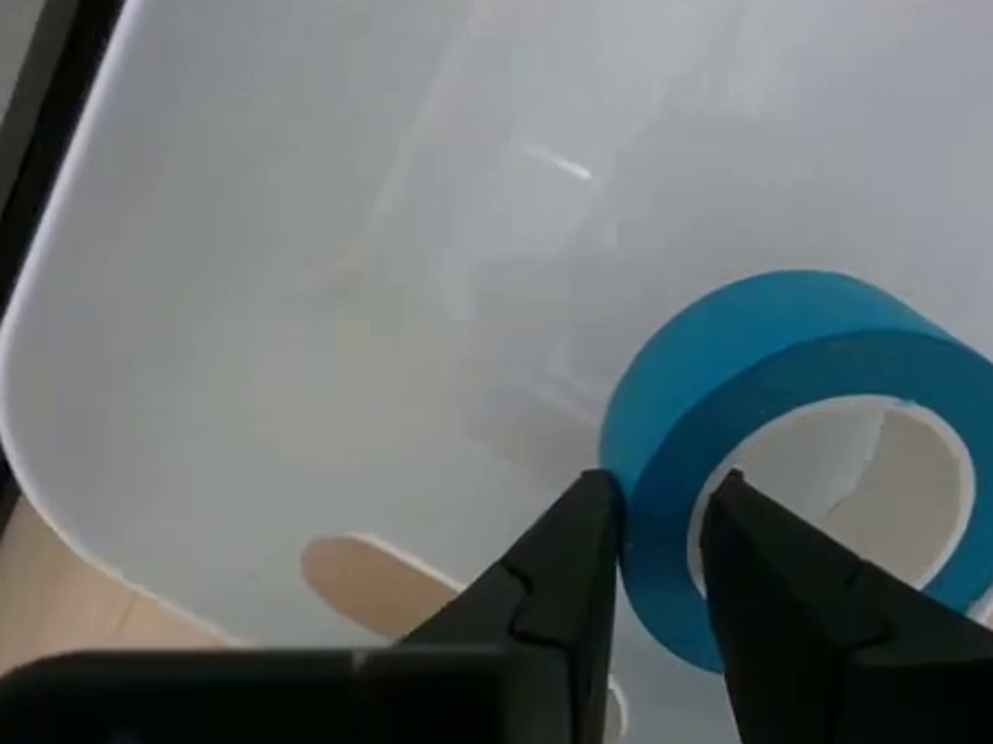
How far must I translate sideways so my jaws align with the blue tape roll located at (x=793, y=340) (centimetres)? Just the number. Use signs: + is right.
1.8
